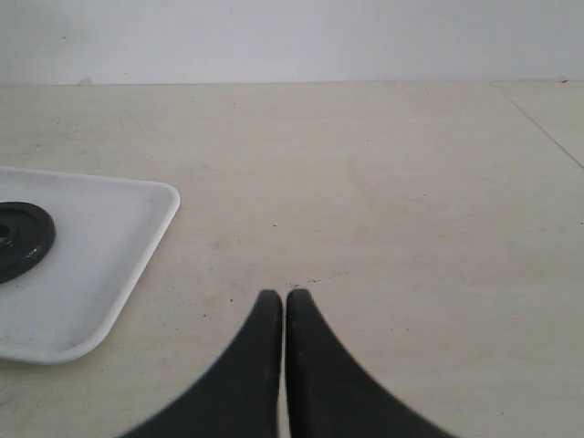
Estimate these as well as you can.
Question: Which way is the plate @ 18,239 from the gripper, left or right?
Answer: In the photo, the plate @ 18,239 is found to the left of the gripper.

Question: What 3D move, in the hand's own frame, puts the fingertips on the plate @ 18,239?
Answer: In the end effector's own frame, reaching the plate @ 18,239 takes a move of 21.0 cm left, 8.1 cm down and 22.3 cm forward.

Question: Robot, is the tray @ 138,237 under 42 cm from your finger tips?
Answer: yes

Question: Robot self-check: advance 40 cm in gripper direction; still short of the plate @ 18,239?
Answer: no

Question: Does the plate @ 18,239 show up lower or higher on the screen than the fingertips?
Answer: In the photo, the plate @ 18,239 appears higher than the fingertips.

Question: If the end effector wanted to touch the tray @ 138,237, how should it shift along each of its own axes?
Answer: Measured from the fingertips in the gripper's own frame, the tray @ 138,237 lies 12.5 cm left, 9.0 cm down and 24.5 cm forward.

